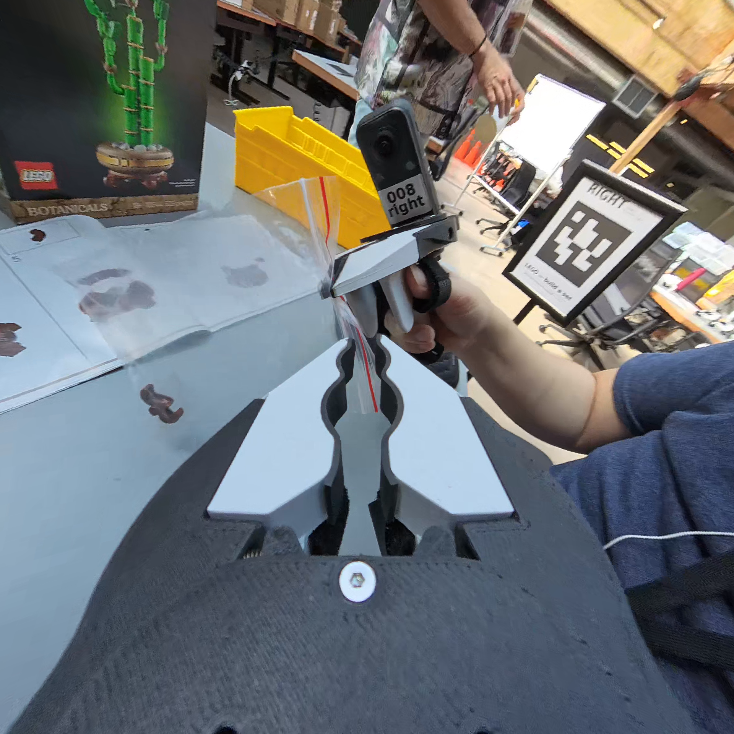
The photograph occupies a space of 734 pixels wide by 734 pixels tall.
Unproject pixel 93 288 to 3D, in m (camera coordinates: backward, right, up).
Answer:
(-0.275, -0.243, 0.070)

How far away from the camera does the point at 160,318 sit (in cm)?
28.9

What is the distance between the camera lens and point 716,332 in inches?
74.69

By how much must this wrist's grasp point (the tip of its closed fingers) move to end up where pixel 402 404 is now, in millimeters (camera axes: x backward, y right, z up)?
(60, 11, -26)

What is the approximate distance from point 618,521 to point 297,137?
2.531 feet

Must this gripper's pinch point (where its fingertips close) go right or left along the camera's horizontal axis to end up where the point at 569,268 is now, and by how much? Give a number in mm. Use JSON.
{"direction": "right", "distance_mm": 519}

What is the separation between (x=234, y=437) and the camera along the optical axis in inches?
3.24

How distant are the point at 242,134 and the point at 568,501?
59.1 centimetres

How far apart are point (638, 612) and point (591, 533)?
0.232m

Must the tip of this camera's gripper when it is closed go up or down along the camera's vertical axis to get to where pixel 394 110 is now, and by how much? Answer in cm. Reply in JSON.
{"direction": "up", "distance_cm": 16.8}

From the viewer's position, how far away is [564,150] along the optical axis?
9.798 ft

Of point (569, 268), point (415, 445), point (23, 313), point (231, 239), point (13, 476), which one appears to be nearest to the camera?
point (415, 445)

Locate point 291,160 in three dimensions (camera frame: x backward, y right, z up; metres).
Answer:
(-0.471, -0.115, 0.316)

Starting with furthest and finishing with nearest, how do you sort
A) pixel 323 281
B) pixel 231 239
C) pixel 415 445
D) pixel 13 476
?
pixel 231 239, pixel 13 476, pixel 323 281, pixel 415 445

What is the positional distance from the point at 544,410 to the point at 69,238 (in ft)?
1.668

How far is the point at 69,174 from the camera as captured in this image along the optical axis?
0.293m

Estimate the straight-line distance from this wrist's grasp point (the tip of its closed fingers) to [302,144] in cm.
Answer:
65.5

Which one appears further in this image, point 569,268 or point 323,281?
point 569,268

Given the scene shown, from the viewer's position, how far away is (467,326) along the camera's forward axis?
0.262 m

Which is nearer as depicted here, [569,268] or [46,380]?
[46,380]

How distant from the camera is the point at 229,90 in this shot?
122.76 inches

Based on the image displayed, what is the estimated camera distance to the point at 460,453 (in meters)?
0.077

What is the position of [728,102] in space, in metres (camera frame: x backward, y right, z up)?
(-4.940, 5.792, 4.241)

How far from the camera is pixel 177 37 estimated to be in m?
0.287

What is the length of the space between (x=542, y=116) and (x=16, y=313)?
432.9 cm

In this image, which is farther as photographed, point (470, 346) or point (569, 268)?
point (569, 268)

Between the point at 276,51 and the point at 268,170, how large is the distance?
460.2cm
